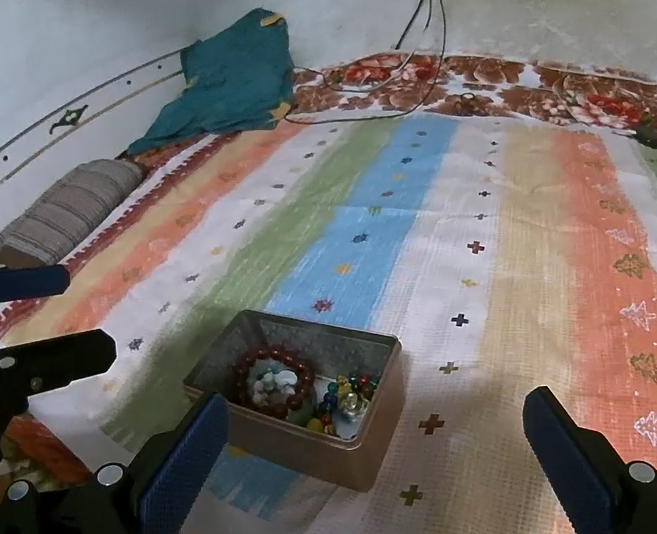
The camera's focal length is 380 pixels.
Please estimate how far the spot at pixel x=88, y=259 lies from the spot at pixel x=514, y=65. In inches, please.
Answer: 42.9 in
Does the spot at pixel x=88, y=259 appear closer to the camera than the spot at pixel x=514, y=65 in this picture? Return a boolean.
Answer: true
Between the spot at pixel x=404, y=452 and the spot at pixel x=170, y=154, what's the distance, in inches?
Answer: 36.1 in
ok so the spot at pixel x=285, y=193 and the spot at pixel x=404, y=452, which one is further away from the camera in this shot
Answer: the spot at pixel x=285, y=193
